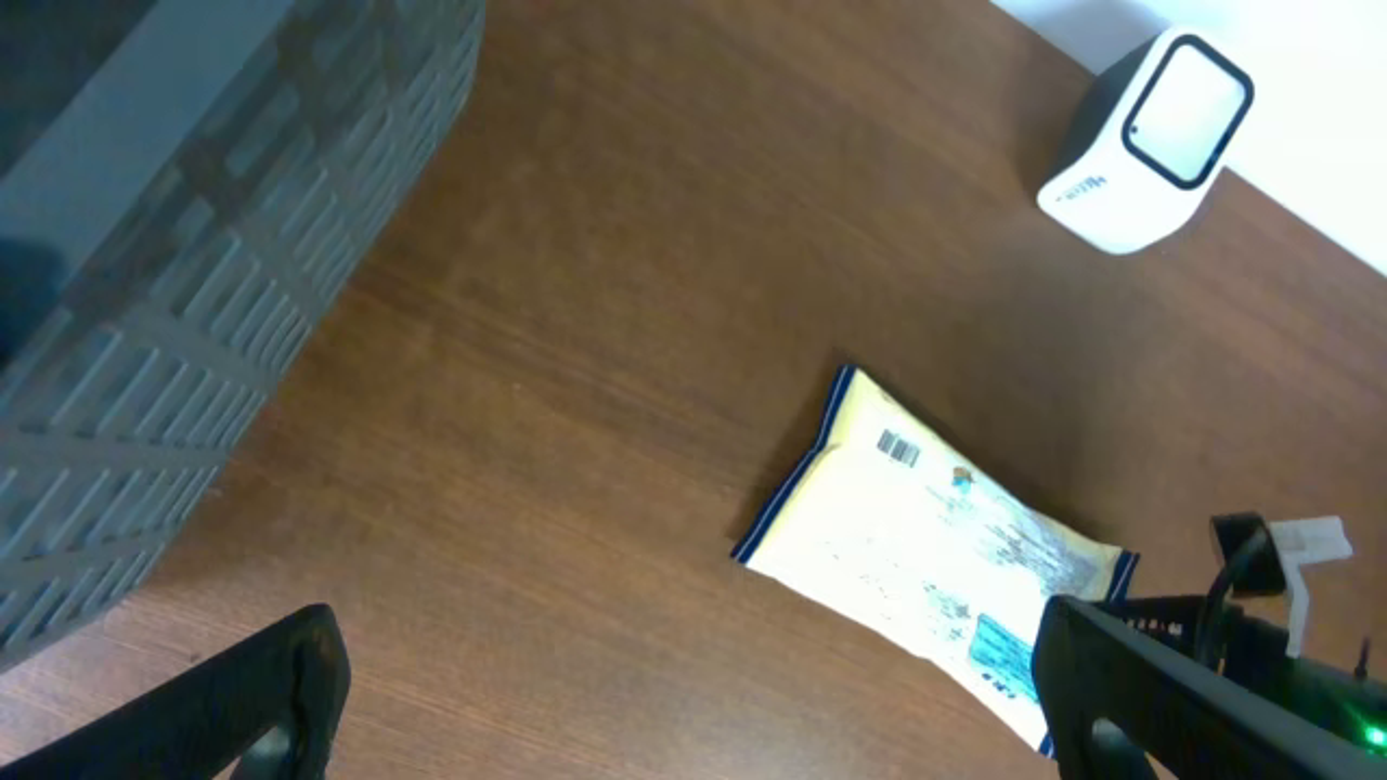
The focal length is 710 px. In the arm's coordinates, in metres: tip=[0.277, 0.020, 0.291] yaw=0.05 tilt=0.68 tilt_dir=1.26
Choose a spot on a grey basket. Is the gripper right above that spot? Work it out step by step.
Grey basket: at (141, 345)
Going straight down, the gripper lands at: (536, 545)
Offset right in the picture ≈ -0.113 m
Offset up in the picture ≈ 0.058 m
Picture right, in the arm's axes = (cos(yaw), sin(yaw)) = (cos(0.05), sin(0.05)) = (0.999, 0.050)
Picture up, in the arm's axes = (-sin(yaw), cos(yaw)) = (-0.050, 0.999)
Move = offset right × picture right + offset up × picture up = -0.113 × (0.999, 0.050) + 0.058 × (-0.050, 0.999) = (-0.116, 0.052) m
New position = tip + move = (0.277, 0.020) + (-0.116, 0.052) = (0.161, 0.072) m
Distance to move = √((-0.116)² + 0.052²) = 0.127 m
Lined up (within 0.02 m)? 0.127 ≥ 0.02, so no
